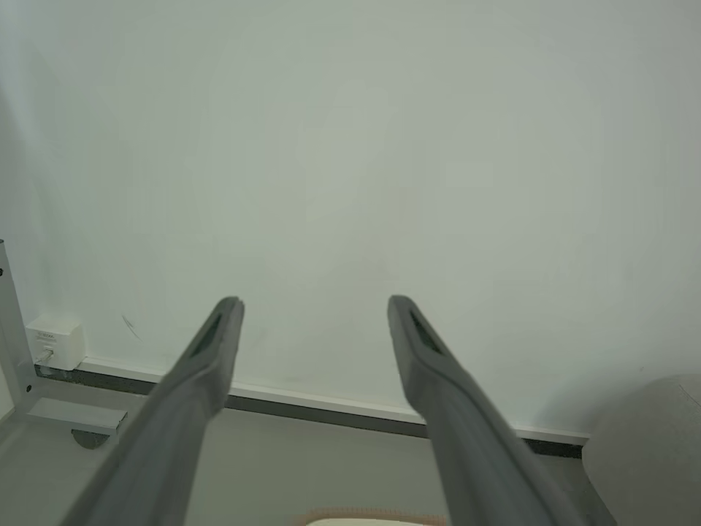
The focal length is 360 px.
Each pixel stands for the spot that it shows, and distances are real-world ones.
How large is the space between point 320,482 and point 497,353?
0.39m

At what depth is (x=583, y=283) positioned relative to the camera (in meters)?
0.64

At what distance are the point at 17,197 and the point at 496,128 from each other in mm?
748

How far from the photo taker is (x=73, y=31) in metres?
0.42

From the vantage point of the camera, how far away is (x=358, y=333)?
0.65 m

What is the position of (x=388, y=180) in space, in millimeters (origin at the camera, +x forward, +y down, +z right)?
(544, -122, 54)

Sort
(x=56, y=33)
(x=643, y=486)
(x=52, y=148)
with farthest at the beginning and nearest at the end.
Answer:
1. (x=643, y=486)
2. (x=52, y=148)
3. (x=56, y=33)

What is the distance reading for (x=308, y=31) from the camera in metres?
0.45

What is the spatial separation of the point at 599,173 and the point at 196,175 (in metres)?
0.60

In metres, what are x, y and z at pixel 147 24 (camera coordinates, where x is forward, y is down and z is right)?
(0.429, -0.319, -0.269)

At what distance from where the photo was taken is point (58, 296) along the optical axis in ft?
1.90

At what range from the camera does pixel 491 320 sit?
66.0cm

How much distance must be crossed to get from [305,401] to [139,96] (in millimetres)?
599

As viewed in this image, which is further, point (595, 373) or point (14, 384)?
point (595, 373)

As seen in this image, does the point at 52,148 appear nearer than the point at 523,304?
Yes

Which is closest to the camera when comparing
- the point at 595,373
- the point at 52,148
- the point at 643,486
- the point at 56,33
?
the point at 56,33

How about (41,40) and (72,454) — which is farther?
(72,454)

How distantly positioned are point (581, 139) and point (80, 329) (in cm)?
88.3

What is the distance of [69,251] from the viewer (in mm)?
547

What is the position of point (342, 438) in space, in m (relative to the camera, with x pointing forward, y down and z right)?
(0.705, 0.342, -0.020)

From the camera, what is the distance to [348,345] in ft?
2.17

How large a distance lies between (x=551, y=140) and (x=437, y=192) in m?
0.17

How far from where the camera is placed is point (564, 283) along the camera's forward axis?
63.9 cm
